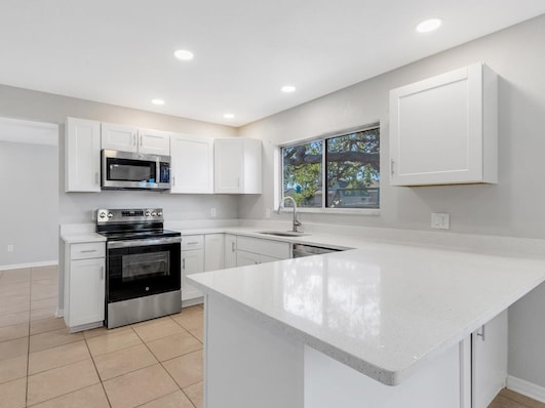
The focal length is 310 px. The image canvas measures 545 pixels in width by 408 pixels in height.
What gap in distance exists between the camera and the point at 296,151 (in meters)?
3.92

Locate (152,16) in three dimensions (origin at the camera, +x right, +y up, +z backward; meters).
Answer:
(-0.74, 1.16, -1.88)

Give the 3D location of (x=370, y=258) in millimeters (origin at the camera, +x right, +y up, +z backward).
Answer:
(550, -312, -1817)

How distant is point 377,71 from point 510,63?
92 cm

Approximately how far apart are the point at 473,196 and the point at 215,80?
2307 millimetres

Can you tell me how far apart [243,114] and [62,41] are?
216cm

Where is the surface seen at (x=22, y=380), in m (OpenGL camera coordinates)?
(-1.68, -1.19, -2.01)

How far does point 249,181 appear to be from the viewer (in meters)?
4.09

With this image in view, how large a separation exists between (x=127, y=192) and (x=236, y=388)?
306 centimetres

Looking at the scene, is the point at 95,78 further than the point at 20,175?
No

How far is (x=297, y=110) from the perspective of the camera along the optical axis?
3.70m

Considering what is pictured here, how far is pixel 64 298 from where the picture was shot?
3.10 metres

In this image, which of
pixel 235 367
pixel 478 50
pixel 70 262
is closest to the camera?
pixel 235 367

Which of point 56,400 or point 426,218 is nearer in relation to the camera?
point 56,400

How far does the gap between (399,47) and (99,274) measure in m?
3.19

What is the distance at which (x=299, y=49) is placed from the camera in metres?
2.34

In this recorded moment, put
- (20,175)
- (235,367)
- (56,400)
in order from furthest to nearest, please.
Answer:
(20,175)
(56,400)
(235,367)

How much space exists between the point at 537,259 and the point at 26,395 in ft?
10.4

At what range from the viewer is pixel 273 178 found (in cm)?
404

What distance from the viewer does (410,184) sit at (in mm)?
2309

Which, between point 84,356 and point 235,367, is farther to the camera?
point 84,356

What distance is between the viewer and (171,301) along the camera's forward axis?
129 inches

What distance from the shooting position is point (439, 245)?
240 cm
